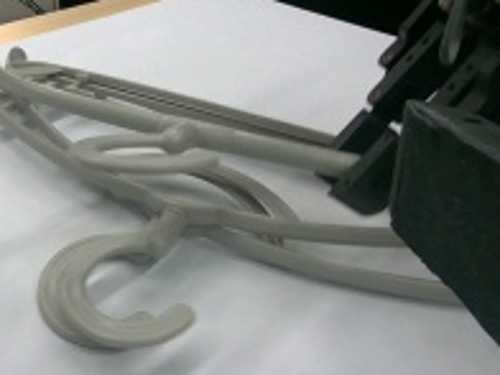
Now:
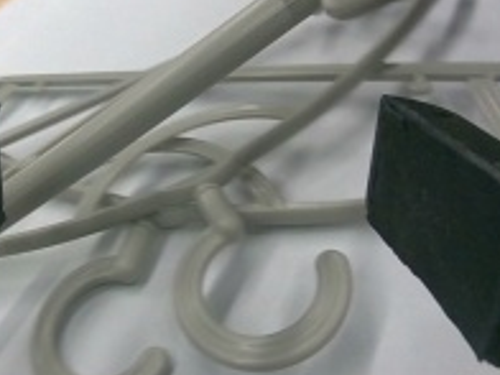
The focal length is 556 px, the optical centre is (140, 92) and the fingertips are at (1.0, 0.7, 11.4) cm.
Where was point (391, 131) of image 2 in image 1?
[419, 137]
